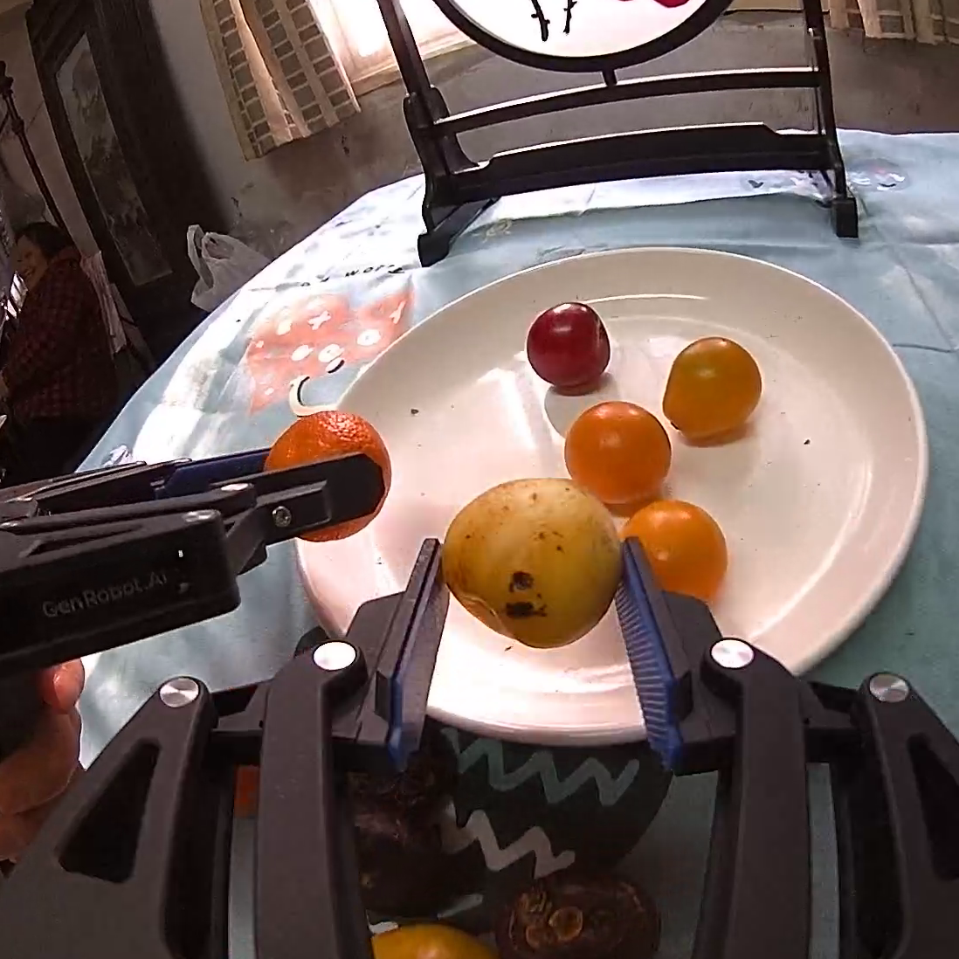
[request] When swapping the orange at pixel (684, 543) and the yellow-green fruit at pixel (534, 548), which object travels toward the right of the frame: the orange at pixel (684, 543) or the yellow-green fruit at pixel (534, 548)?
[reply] the yellow-green fruit
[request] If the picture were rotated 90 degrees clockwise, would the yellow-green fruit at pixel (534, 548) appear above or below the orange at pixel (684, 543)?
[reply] above
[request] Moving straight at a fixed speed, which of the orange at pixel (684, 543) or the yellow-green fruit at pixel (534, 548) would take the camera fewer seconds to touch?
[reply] the yellow-green fruit
